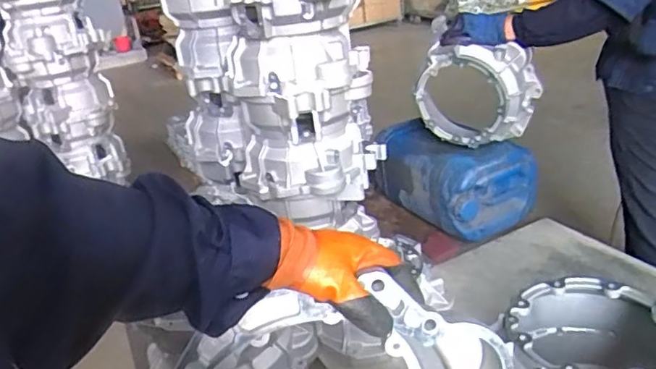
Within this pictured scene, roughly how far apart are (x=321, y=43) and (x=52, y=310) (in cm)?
106.6

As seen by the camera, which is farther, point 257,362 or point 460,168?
point 460,168

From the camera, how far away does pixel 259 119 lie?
1399mm

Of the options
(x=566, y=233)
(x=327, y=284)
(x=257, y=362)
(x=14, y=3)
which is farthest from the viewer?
(x=14, y=3)

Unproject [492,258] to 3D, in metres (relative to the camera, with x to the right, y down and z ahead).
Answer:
(0.430, 0.194, 1.484)

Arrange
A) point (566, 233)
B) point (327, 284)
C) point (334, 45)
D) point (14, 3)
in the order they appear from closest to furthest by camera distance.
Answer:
point (327, 284) → point (334, 45) → point (566, 233) → point (14, 3)

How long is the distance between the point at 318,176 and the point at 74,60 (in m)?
1.29

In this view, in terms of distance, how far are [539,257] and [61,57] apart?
5.885 ft

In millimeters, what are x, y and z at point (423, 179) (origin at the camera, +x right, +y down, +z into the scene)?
(272, -16, 1626)

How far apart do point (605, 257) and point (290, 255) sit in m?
1.18

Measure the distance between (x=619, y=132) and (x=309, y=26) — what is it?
31.56 inches

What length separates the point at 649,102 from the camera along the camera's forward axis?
4.292 ft

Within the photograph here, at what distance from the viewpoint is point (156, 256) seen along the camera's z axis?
1.343 ft

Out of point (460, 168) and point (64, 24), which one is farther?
point (64, 24)

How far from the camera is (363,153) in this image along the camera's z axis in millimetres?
1489

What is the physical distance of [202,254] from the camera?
0.43 metres

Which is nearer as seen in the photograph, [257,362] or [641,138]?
[257,362]

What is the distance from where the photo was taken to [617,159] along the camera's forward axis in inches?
57.21

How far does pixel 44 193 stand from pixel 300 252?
0.21 metres

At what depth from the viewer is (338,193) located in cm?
141.4

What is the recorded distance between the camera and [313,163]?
1397 millimetres

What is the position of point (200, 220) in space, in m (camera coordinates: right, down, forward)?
(-0.098, 0.027, 0.435)

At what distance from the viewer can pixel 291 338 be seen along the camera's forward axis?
1.20 meters
